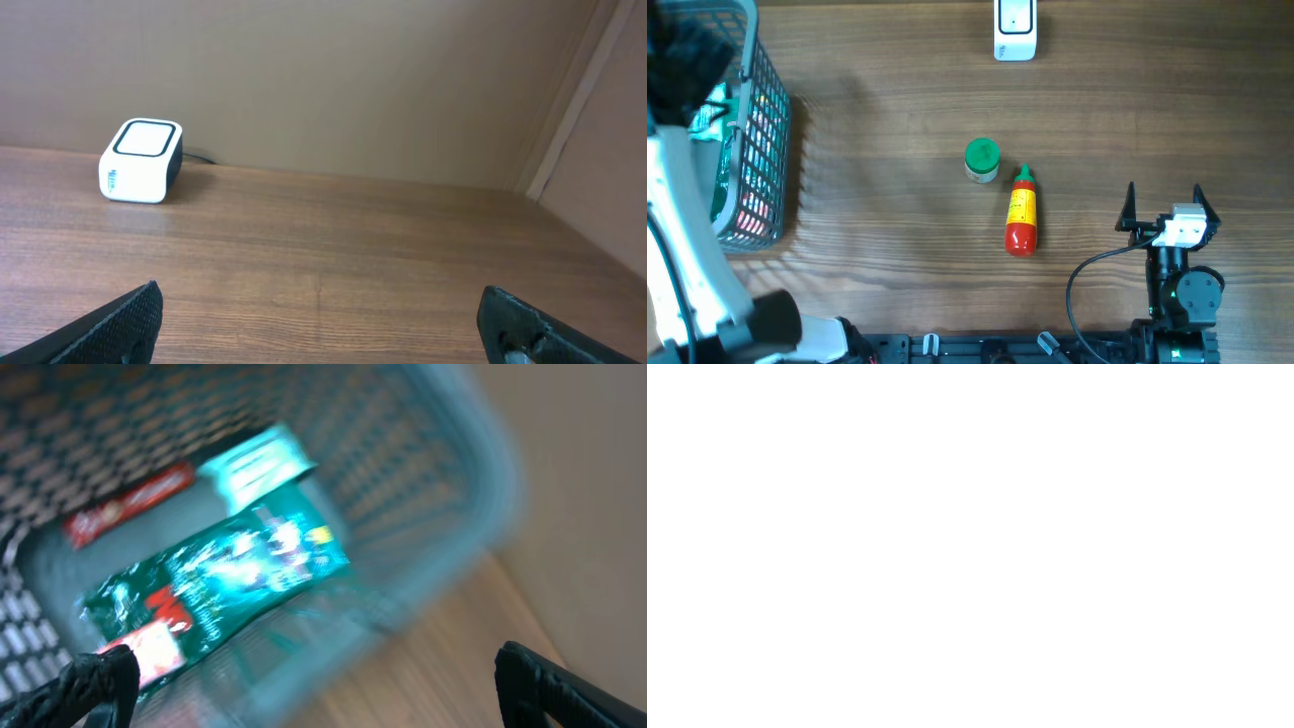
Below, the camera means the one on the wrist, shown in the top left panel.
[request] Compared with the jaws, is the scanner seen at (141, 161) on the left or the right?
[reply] left
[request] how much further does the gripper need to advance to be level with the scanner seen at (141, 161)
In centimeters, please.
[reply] 35
